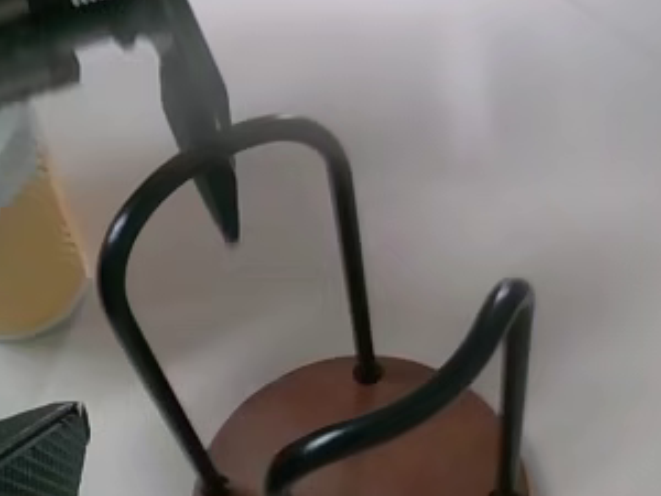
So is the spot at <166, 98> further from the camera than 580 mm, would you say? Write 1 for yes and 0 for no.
0
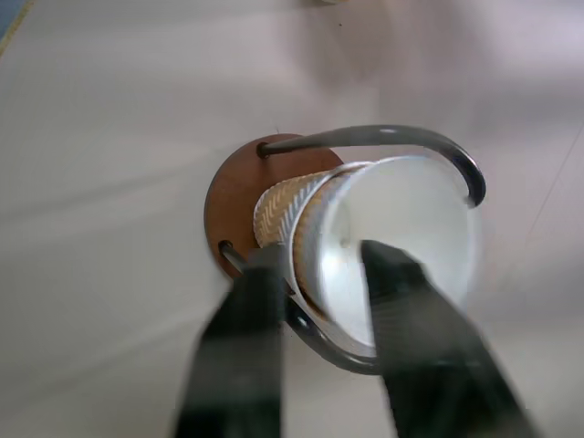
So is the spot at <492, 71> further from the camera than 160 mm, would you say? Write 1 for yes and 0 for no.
1
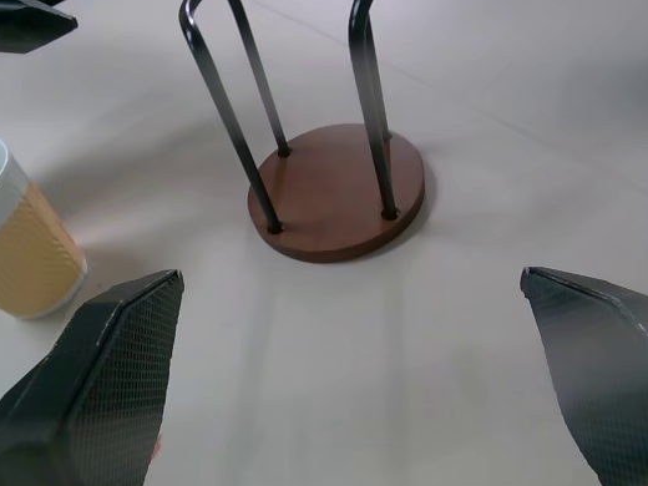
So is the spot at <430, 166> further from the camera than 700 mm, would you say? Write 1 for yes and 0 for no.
0
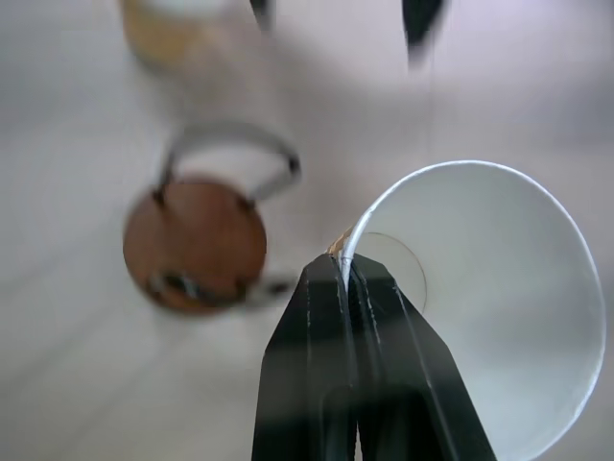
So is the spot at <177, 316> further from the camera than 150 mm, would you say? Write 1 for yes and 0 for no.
1
